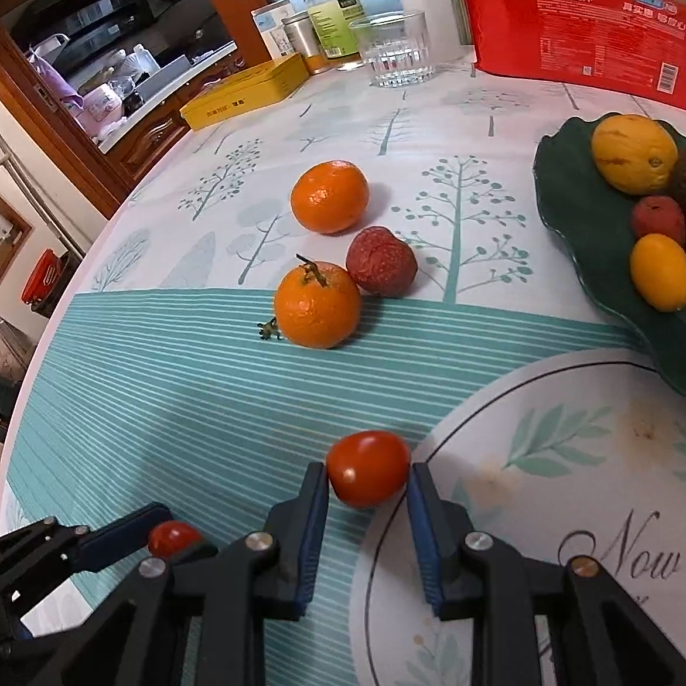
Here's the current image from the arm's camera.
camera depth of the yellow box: 13.0 inches
